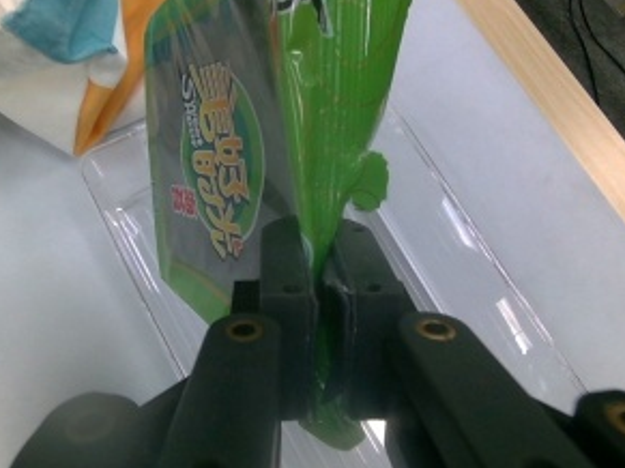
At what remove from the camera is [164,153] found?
0.181 metres

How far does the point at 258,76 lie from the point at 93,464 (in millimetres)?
83

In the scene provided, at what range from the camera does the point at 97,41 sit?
0.726 ft

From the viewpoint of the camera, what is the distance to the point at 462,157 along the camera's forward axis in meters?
0.341

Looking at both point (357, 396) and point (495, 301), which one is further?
point (495, 301)

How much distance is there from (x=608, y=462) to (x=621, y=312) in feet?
1.096

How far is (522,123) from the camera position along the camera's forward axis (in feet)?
1.179

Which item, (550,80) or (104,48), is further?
(550,80)

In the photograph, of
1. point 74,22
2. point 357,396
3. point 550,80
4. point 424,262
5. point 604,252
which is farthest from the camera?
point 550,80

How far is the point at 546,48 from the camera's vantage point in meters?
0.408

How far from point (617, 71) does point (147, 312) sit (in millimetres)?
1450

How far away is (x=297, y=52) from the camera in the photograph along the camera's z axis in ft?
0.270

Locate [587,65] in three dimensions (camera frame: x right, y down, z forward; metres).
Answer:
(0.721, -0.446, 1.284)

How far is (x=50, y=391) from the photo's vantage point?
0.813ft

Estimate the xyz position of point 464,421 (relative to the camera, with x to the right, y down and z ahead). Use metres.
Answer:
(0.017, 0.021, 0.055)

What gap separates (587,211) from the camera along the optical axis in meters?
0.354

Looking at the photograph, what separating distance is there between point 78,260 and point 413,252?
21.1 cm

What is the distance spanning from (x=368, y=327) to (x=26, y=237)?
0.847 feet

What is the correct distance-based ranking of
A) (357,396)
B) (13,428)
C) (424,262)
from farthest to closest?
(424,262) > (13,428) > (357,396)

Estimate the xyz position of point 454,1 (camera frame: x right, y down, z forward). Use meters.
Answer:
(0.112, -0.185, 0.376)

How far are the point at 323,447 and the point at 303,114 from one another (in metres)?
0.231

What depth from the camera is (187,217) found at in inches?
7.00

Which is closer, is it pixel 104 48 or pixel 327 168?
pixel 327 168
